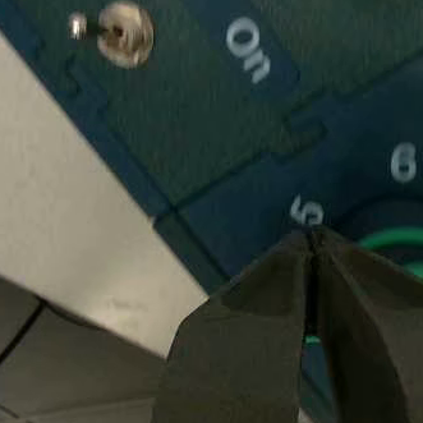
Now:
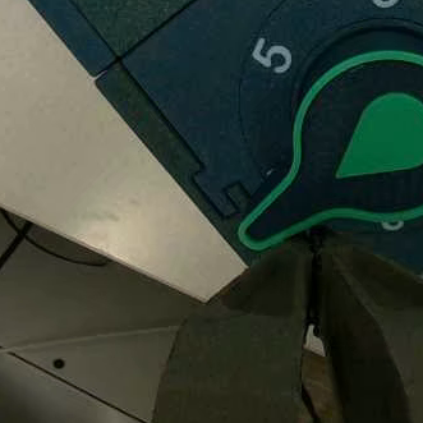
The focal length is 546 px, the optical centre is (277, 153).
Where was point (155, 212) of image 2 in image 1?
[182, 305]
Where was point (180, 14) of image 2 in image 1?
[229, 177]
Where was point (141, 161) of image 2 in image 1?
[171, 259]
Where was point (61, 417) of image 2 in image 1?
out of view
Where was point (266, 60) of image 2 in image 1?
[302, 215]
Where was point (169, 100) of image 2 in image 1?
[216, 243]
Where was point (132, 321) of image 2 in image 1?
[145, 390]
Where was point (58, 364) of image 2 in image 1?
out of view
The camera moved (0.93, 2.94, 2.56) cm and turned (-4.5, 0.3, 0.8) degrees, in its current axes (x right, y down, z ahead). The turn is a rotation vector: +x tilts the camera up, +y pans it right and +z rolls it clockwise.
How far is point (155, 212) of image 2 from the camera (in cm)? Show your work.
In image 1: (182, 305)
Lens distortion: small
Without the rotation = (182, 305) rotated by (4.5, -0.3, -0.8) degrees = (183, 261)
Shift in y = 261 - 212 = 49 px
Pixels from centre = 261 - 153 = 108 px
Depth = (focal length × move down - pixels from centre × move ahead) / shift = (546 × 2.94 - 108 × 2.56) / 49 = (1605.24 - 276.48) / 49 = 1328.76 / 49 = 27.1 cm
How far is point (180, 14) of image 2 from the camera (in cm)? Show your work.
In image 1: (229, 177)
Lens distortion: small
Without the rotation = (229, 177) rotated by (4.5, -0.3, -0.8) degrees = (226, 135)
Shift in y = 135 - 14 = 121 px
Pixels from centre = 135 - 153 = -18 px
Depth = (focal length × move down - pixels from centre × move ahead) / shift = (546 × 2.94 - (-18) × 2.56) / 121 = (1605.24 - (-46.08)) / 121 = 1651.32 / 121 = 13.6 cm
